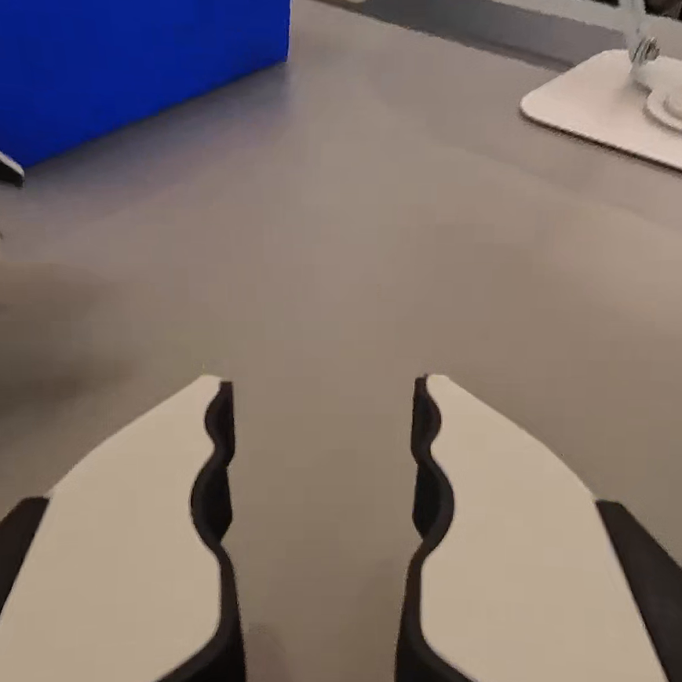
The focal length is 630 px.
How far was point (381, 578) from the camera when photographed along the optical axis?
0.212 meters

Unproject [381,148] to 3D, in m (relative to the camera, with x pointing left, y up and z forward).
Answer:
(-0.026, 0.126, 0.455)

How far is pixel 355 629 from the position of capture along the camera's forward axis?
19.7 centimetres

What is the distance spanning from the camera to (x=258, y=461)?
0.251 m

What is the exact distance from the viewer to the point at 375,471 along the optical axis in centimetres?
24.7

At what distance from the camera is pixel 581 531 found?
0.085 metres

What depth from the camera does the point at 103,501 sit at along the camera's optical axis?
8.8 centimetres

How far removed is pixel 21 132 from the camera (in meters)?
0.417

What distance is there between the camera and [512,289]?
33.8 centimetres

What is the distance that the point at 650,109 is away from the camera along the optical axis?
1.574 ft
